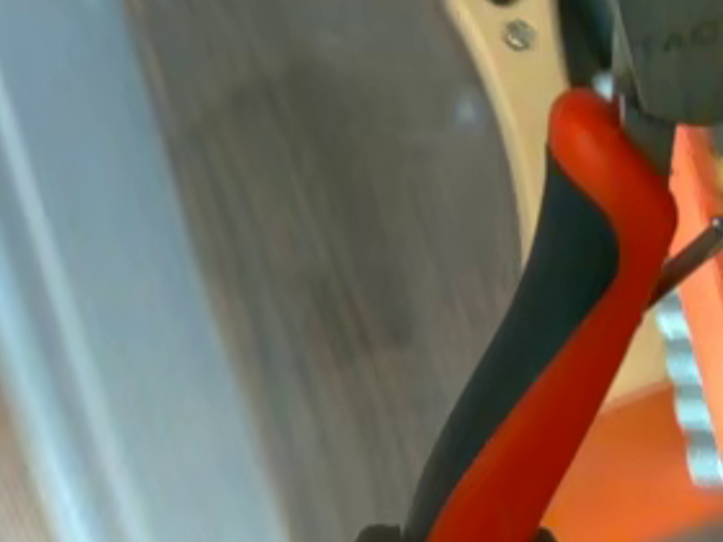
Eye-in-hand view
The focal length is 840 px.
Seen from the camera, of the spot at 349,52 and the spot at 499,486 the further one is the spot at 349,52.
As far as I can tell, the spot at 298,522 is 248mm from the camera.
Looking through the camera, the spot at 169,290 is about 236mm away.
In this image, the depth of the spot at 156,496 is roughly 246mm.
The camera sees the spot at 78,174 at a depth of 231mm.
Looking through the camera, the spot at 331,352 is about 241mm away.
